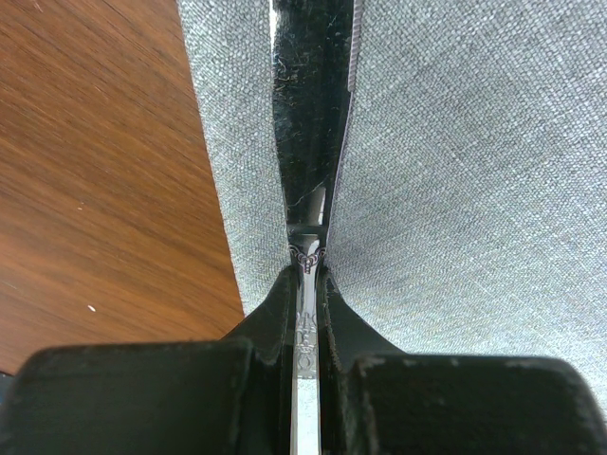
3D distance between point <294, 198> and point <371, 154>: 2.8 cm
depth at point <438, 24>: 8.1 cm
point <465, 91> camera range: 9.1 cm
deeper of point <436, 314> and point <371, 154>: point <436, 314>
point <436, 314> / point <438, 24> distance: 11.5 cm
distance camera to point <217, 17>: 8.5 cm
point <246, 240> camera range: 13.7 cm
